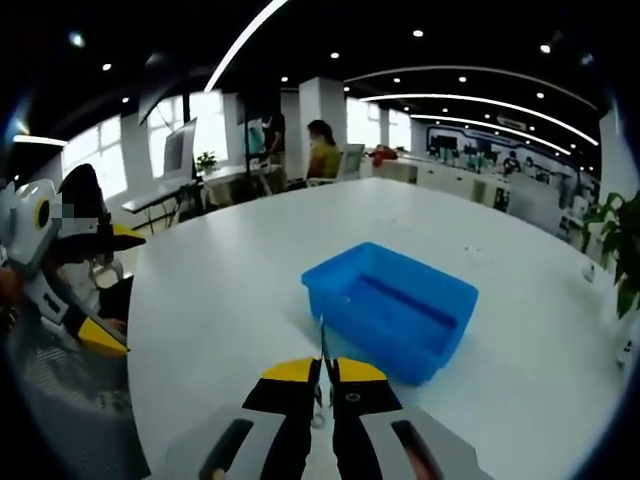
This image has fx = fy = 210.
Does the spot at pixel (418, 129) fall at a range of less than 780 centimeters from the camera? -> yes
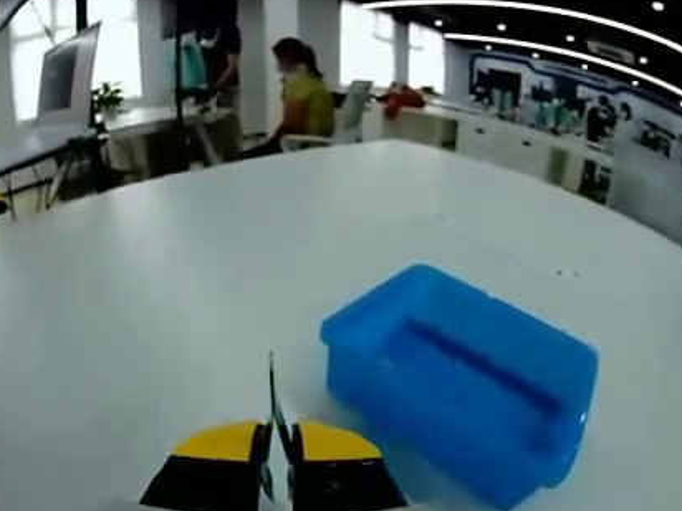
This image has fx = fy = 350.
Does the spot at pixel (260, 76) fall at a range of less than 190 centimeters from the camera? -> no
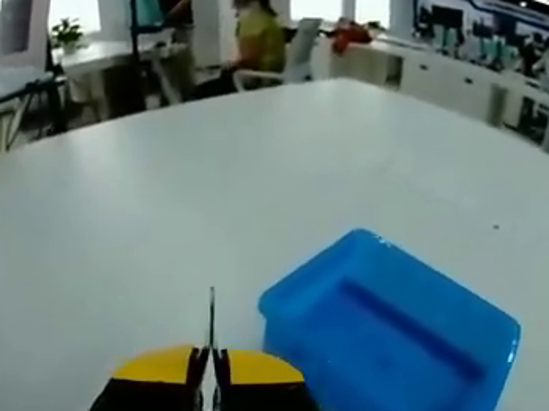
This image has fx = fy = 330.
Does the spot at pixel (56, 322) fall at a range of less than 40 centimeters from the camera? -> yes
